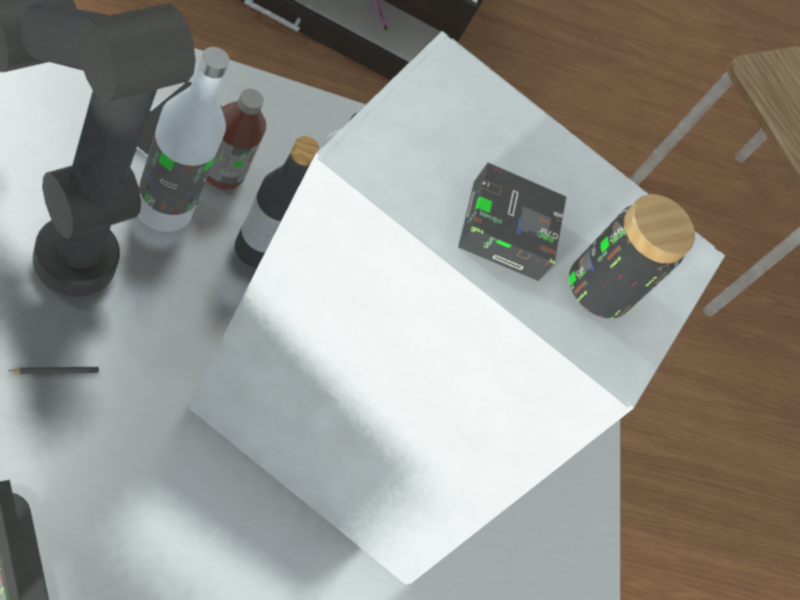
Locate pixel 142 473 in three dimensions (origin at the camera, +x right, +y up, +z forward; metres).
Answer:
(-0.294, -0.198, 1.351)

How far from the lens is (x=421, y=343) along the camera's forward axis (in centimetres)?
107.8

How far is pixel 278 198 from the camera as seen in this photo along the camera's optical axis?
1.416m

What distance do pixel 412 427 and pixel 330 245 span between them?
22.4cm

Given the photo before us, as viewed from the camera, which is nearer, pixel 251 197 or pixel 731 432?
pixel 251 197

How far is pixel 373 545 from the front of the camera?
138.1 cm

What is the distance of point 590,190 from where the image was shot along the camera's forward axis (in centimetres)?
108.7

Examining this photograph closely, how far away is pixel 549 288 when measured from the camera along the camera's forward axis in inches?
39.88

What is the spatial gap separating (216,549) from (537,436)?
0.454 meters

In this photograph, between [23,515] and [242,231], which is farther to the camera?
[242,231]

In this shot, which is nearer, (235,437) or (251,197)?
(235,437)

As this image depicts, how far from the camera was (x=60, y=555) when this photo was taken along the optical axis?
127.4cm

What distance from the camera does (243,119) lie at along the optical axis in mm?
1476

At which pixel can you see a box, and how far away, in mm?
(513, 222), 992 mm

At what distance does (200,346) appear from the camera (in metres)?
1.455

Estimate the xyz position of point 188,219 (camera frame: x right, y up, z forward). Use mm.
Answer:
(-272, 103, 1522)

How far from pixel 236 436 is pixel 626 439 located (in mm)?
1382

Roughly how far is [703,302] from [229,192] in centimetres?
160.9
